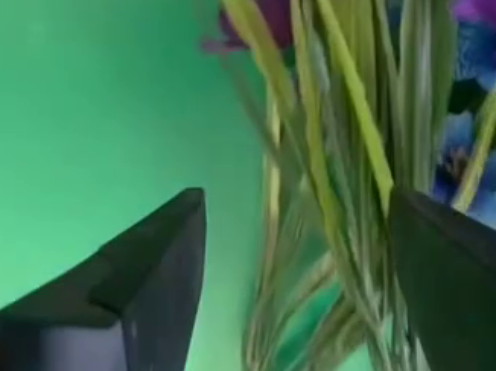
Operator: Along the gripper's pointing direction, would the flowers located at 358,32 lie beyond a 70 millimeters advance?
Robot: No
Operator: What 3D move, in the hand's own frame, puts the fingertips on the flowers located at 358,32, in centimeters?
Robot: Move the gripper 1.4 centimeters right, 3.3 centimeters up and 2.6 centimeters forward.
